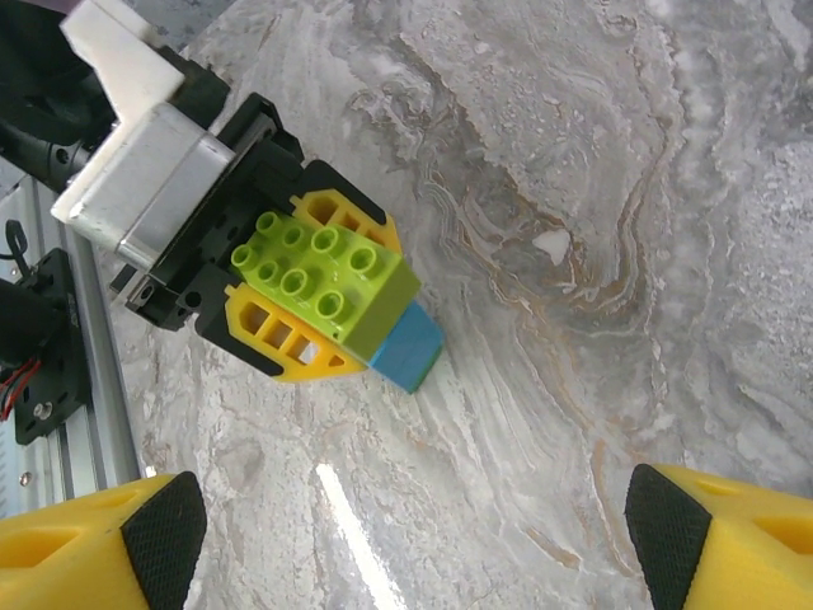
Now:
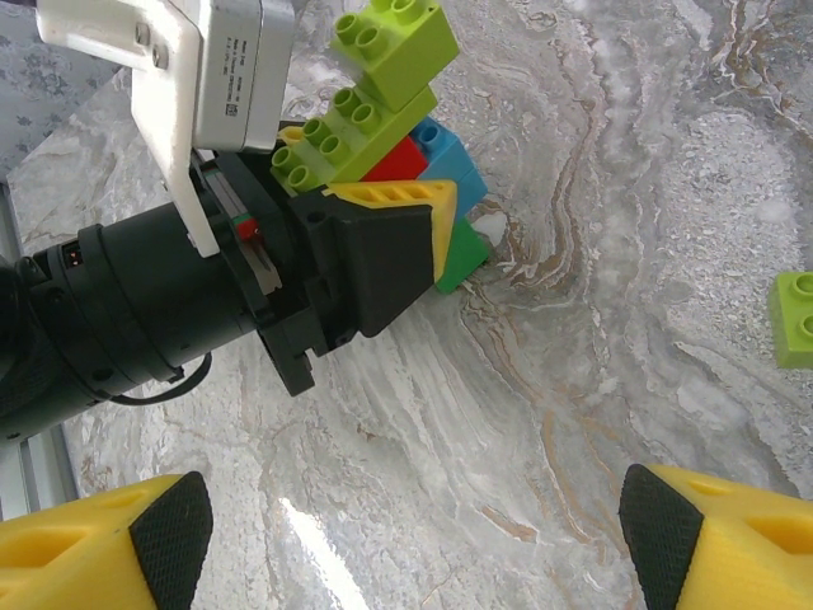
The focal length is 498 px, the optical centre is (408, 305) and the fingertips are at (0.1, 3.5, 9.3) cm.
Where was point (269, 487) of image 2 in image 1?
[319, 482]
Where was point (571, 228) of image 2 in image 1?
[636, 253]
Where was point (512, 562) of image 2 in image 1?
[553, 586]
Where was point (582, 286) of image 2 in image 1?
[644, 316]
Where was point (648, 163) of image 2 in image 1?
[725, 191]
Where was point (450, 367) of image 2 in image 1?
[502, 385]
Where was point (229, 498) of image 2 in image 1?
[280, 489]
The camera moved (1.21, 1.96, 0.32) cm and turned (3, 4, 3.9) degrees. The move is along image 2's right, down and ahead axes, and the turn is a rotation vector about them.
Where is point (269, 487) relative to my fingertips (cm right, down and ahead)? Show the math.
In image 1: (319, 482)
Lens distortion: small
Corrected for the turn = (319, 482) rotated by (-3, -4, -3.9) degrees = (294, 522)
Parallax in y = 522 - 487 = 35 px
Pixels from centre = 522 - 305 = 217 px
Depth = (focal length * move down - pixels from centre * move ahead) / parallax = (498 * 1.96 - 217 * 0.32) / 35 = (976.08 - 69.44) / 35 = 906.64 / 35 = 25.9 cm
Right of the camera = (x - centre x) * depth / focal length = (269 - 408) * 25.9 / 498 = -7.2 cm
Down from the camera = (y - centre y) * depth / focal length = (487 - 305) * 25.9 / 498 = 9.5 cm
From the fingertips = (right, down, depth) - fingertips = (-7.2, 9.5, 25.9) - (0.1, 3.5, 9.3) = (-7.3, 6.0, 16.6) cm
Would closing now pinch that exact spot? no
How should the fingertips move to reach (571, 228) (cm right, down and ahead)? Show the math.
In image 1: (636, 253)
Lens distortion: small
Corrected for the turn = (636, 253) rotated by (-3, -4, -3.9) degrees = (591, 267)
Parallax in y = 267 - 228 = 39 px
Pixels from centre = 267 - 305 = -38 px
Depth = (focal length * move down - pixels from centre * move ahead) / parallax = (498 * 1.96 - (-38) * 0.32) / 39 = (976.08 - (-12.16)) / 39 = 988.24 / 39 = 25.3 cm
Right of the camera = (x - centre x) * depth / focal length = (571 - 408) * 25.3 / 498 = 8.3 cm
Down from the camera = (y - centre y) * depth / focal length = (228 - 305) * 25.3 / 498 = -3.9 cm
From the fingertips = (right, down, depth) - fingertips = (8.3, -3.9, 25.3) - (0.1, 3.5, 9.3) = (8.2, -7.4, 16.0) cm
Would closing now pinch that exact spot? no
